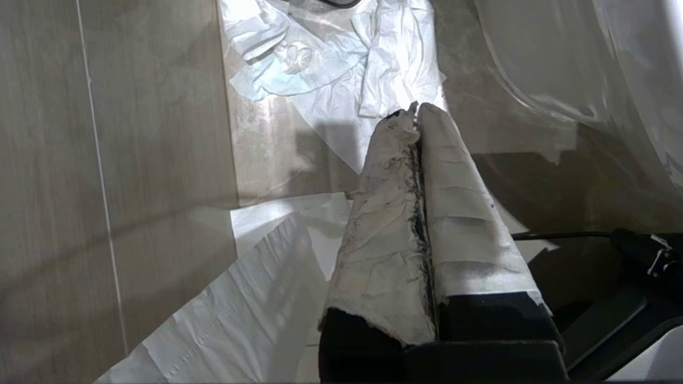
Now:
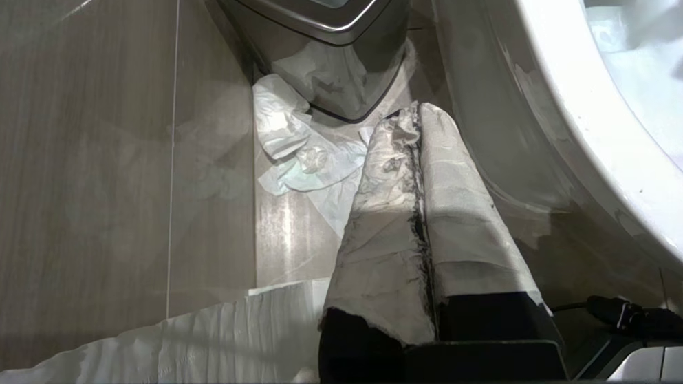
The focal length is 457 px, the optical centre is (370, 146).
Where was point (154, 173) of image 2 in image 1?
[63, 132]
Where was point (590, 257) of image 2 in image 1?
[616, 171]
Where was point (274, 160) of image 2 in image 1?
[247, 59]
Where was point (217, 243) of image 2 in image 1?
[180, 180]
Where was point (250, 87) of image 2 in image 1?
out of view
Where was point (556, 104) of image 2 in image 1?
out of view
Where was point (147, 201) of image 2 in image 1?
[58, 176]
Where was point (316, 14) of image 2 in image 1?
out of view
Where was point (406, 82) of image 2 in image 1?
out of view
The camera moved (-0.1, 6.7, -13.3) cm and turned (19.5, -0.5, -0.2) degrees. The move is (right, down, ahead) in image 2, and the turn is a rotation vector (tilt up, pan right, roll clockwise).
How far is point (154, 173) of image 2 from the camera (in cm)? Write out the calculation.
Same point in image 1: (63, 132)
Lens distortion: small
With the camera's turn undone = (63, 132) rotated by (-19.5, 0.5, 0.2) degrees = (54, 291)
Parallax in y = 291 - 173 = 118 px
Pixels from centre = 291 - 146 = 145 px
Depth = (focal length * move down - pixels from centre * move ahead) / parallax = (457 * 6.7 - 145 * (-13.3)) / 118 = (3061.9 - (-1928.5)) / 118 = 4990.4 / 118 = 42.3 cm
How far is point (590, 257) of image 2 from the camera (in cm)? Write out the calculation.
Same point in image 1: (616, 171)
Lens distortion: small
With the camera's turn undone = (616, 171) rotated by (-19.5, 0.5, 0.2) degrees = (641, 338)
Parallax in y = 338 - 257 = 81 px
Pixels from centre = 338 - 146 = 192 px
Depth = (focal length * move down - pixels from centre * move ahead) / parallax = (457 * 6.7 - 192 * (-13.3)) / 81 = (3061.9 - (-2553.6)) / 81 = 5615.5 / 81 = 69.3 cm
